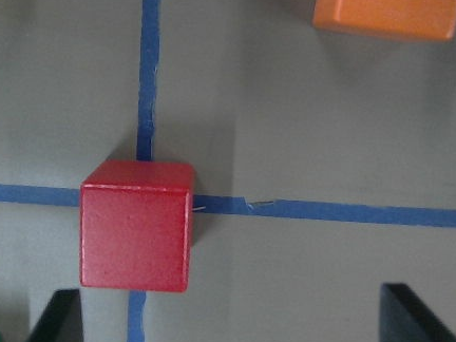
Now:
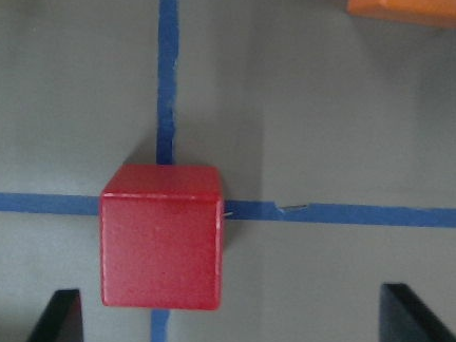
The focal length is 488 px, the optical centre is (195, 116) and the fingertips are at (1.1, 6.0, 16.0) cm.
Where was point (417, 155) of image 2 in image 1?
[375, 158]
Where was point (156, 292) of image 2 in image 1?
[129, 275]
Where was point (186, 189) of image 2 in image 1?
[159, 182]
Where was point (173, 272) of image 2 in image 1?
[145, 257]
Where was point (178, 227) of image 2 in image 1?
[151, 216]
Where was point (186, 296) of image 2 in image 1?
[156, 278]
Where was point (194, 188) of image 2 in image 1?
[167, 181]
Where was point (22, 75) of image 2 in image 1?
[16, 76]
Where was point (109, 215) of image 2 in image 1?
[88, 204]
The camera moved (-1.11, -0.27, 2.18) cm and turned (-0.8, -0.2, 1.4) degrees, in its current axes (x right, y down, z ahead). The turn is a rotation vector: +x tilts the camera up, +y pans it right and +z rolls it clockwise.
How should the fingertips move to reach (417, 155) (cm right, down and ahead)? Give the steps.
Same point in image 1: (375, 158)
Lens distortion: small
With the camera's turn undone = (375, 158) rotated by (0.8, 0.2, -1.4) degrees = (378, 147)
Shift in x = 378 − 417 = -39 px
Pixels from centre = 378 − 195 = 183 px
Depth = (focal length × move right − pixels from centre × move ahead) ÷ shift = (488 × (-1.11) − 183 × 2.18) ÷ (-39) = (-541.68 − 398.94) ÷ (-39) = -940.62 ÷ (-39) = 24.1 cm
Right of the camera = (x − centre x) × depth ÷ focal length = (417 − 195) × 24.1 ÷ 488 = 11.0 cm
Down from the camera = (y − centre y) × depth ÷ focal length = (155 − 116) × 24.1 ÷ 488 = 1.9 cm
Offset = (right, down, depth) − fingertips = (11.0, 1.9, 24.1) − (1.1, 6.0, 16.0) = (9.9, -4.1, 8.1) cm
Would the fingertips close on that exact spot? no
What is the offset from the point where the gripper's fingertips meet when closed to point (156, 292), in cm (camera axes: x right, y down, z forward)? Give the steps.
Same point in image 1: (129, 275)
Lens distortion: small
With the camera's turn undone = (129, 275) rotated by (0.8, 0.2, -1.4) degrees = (135, 269)
Shift in y = 269 − 292 = -23 px
Pixels from centre = 269 − 116 = 153 px
Depth = (focal length × move down − pixels from centre × move ahead) ÷ shift = (488 × (-0.27) − 153 × 2.18) ÷ (-23) = (-131.76 − 333.54) ÷ (-23) = -465.3 ÷ (-23) = 20.2 cm
Right of the camera = (x − centre x) × depth ÷ focal length = (156 − 195) × 20.2 ÷ 488 = -1.6 cm
Down from the camera = (y − centre y) × depth ÷ focal length = (292 − 116) × 20.2 ÷ 488 = 7.3 cm
Offset = (right, down, depth) − fingertips = (-1.6, 7.3, 20.2) − (1.1, 6.0, 16.0) = (-2.7, 1.3, 4.2) cm
Would the fingertips close on that exact spot? no
